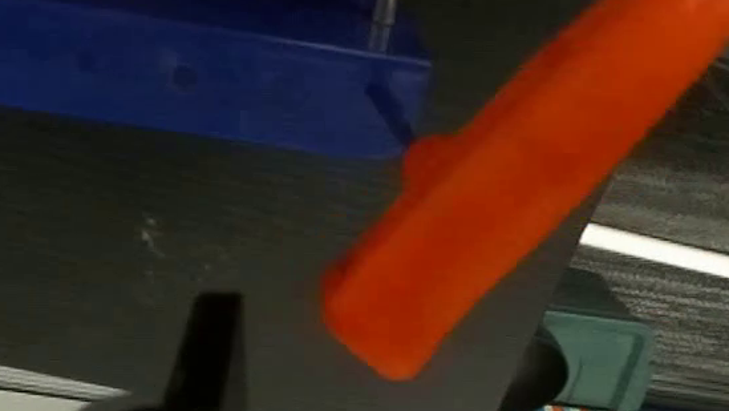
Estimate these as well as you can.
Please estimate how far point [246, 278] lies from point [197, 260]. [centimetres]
1.9 centimeters.
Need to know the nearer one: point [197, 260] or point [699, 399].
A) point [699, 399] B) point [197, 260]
B
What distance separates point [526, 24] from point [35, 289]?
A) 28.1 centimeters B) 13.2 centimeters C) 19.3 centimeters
C
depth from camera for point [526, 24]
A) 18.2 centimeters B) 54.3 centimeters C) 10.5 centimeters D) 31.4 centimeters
D
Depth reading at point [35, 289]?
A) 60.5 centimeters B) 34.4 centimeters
B
